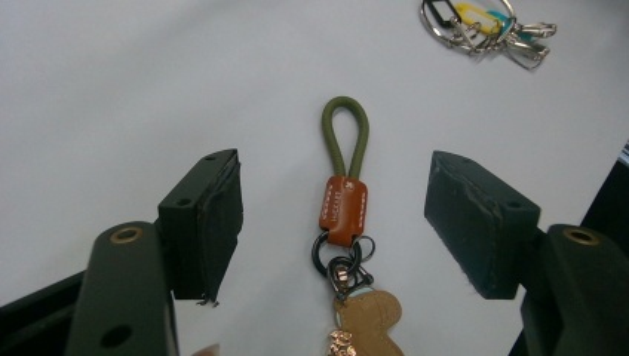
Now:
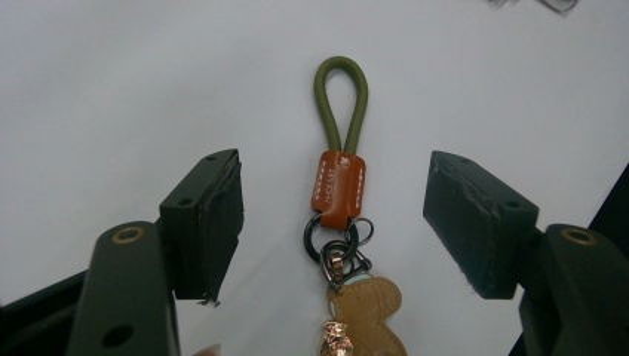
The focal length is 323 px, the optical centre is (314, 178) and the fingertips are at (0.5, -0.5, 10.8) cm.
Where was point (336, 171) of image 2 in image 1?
[341, 193]
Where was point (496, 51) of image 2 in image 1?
[478, 97]
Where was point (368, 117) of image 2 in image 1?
[369, 148]
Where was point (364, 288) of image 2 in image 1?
[367, 300]
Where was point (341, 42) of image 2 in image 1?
[346, 86]
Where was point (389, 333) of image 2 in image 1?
[391, 343]
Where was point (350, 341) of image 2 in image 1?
[355, 351]
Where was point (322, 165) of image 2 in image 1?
[329, 188]
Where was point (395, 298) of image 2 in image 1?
[396, 311]
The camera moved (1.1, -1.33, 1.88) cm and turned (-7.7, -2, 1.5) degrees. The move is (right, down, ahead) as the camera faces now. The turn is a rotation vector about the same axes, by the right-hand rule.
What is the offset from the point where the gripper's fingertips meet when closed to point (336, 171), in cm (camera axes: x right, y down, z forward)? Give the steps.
In image 1: (341, 193)
Lens distortion: small
Without the rotation = (341, 193) rotated by (7.7, 2, -1.5) degrees = (352, 149)
Parallax in y = 149 − 171 = -22 px
Pixels from centre = 149 − 178 = -29 px
Depth = (focal length × move down − pixels from centre × move ahead) ÷ parallax = (323 × (-1.33) − (-29) × 1.88) ÷ (-22) = (-429.59 − (-54.52)) ÷ (-22) = -375.07 ÷ (-22) = 17.0 cm
Right of the camera = (x − centre x) × depth ÷ focal length = (336 − 314) × 17.0 ÷ 323 = 1.2 cm
Down from the camera = (y − centre y) × depth ÷ focal length = (171 − 178) × 17.0 ÷ 323 = -0.4 cm
From the fingertips = (right, down, depth) − fingertips = (1.2, -0.4, 17.0) − (0.5, -0.5, 10.8) = (0.7, 0.1, 6.2) cm
Would closing now pinch that exact spot? no
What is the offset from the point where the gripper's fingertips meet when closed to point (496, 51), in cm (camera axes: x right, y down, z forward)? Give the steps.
In image 1: (478, 97)
Lens distortion: small
Without the rotation = (478, 97) rotated by (7.7, 2, -1.5) degrees = (498, 42)
Parallax in y = 42 − 51 = -9 px, too small to triangulate
Estimated depth ≈ 21.8 cm
Right of the camera ≈ 12.4 cm
Down from the camera ≈ -8.7 cm
From the fingertips = (right, down, depth) − fingertips = (12.4, -8.7, 21.8) − (0.5, -0.5, 10.8) = (11.9, -8.2, 11.0) cm
Would closing now pinch that exact spot? no
